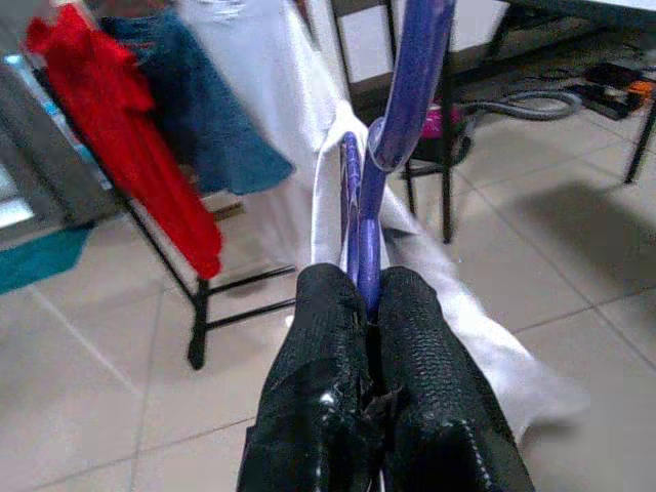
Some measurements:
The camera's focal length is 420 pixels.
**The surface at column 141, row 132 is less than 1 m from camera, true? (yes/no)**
Yes

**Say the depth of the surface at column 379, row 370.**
0.069 m

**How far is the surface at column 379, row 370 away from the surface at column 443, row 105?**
0.932 m

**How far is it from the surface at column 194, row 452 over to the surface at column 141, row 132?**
0.670 m

